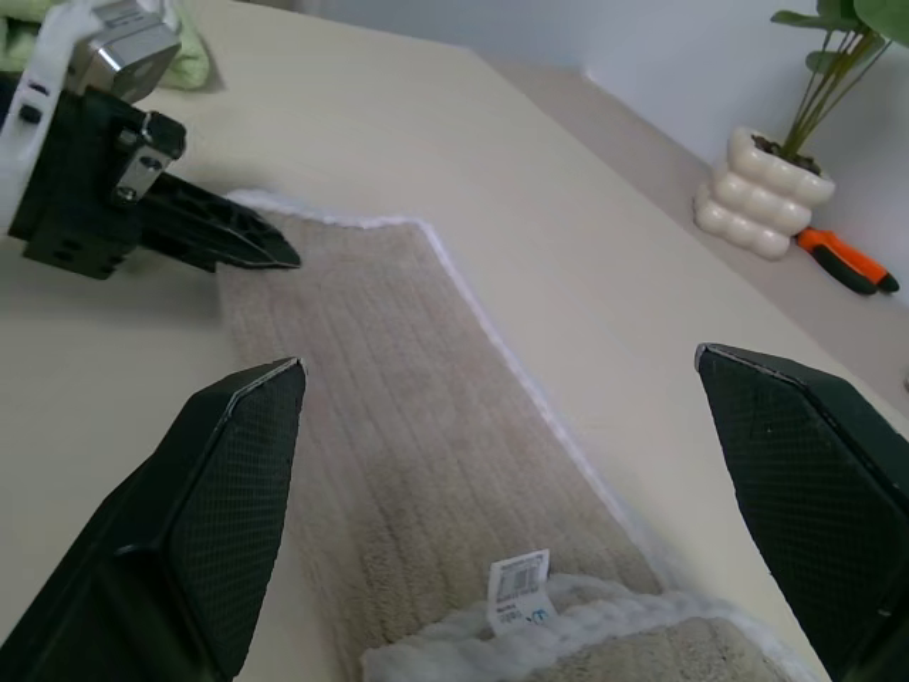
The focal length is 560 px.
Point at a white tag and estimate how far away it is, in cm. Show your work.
Position in the image: (519, 586)
Opposite edges: (515, 558), (523, 625)
Size in pixels = √((523 - 515)² + (625 - 558)²) = 67 px
Real size ≈ 2.1 cm
Depth = focal length × real size / size in pixels = 560 × 2.1 / 67 = 17.6 cm
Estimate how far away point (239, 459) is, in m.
0.072
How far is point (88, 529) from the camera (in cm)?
5.8
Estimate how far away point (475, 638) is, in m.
0.161
